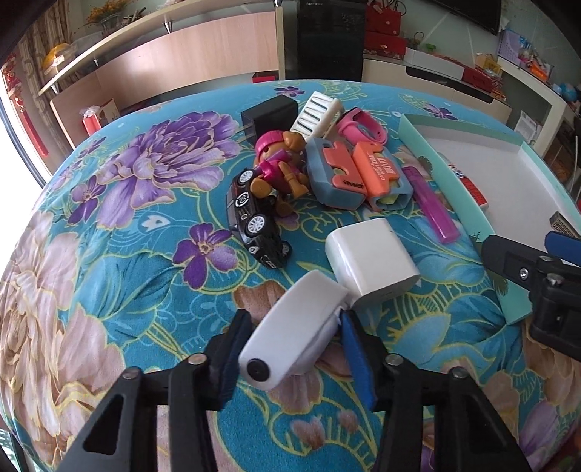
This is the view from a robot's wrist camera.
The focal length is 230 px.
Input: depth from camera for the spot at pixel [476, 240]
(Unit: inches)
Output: I'd say 5.4 inches.
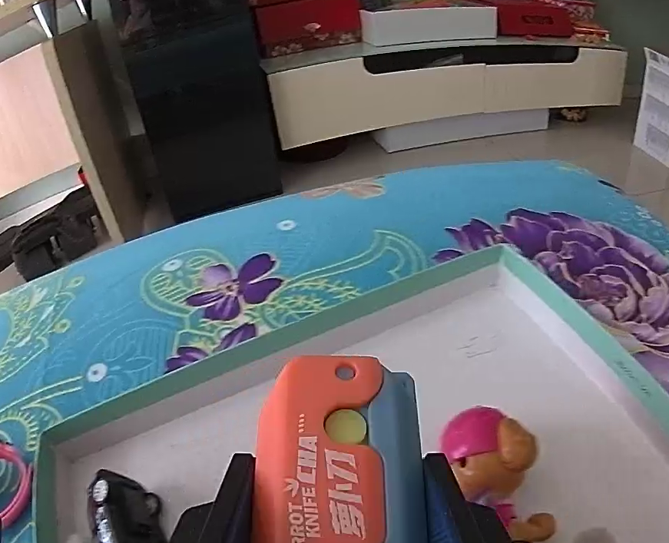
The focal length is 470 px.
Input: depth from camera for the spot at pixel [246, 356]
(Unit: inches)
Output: I'd say 9.4 inches.
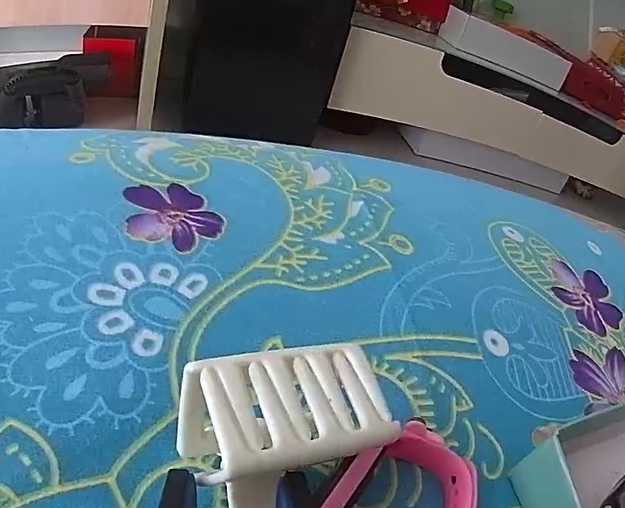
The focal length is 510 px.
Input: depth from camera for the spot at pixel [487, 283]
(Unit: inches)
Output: I'd say 9.9 inches.
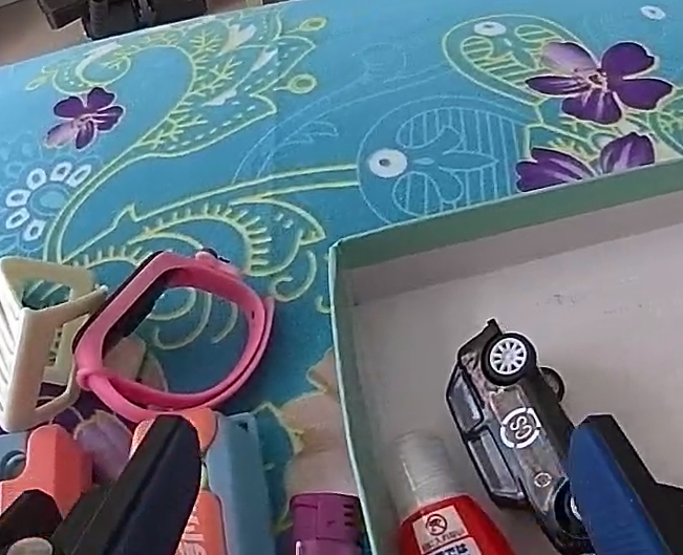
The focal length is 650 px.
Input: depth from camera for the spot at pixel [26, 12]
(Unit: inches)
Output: I'd say 55.0 inches.
